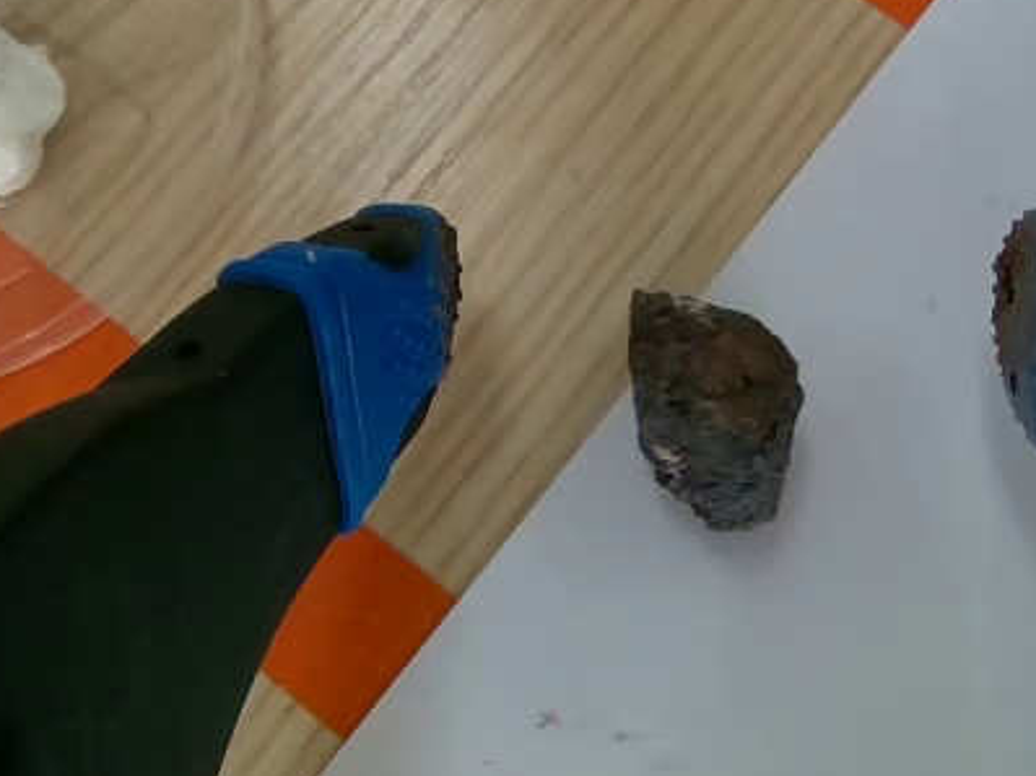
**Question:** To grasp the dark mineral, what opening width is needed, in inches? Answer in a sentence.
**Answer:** From the image, the width of the dark mineral is estimated at 0.7 inches.

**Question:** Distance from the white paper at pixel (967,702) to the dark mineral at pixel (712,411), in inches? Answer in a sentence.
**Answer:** Taking depth into account, the dark mineral and the white paper are 1.9 inches apart.

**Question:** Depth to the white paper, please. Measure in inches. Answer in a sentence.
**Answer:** From the lens, the white paper is about 4.7 inches away.

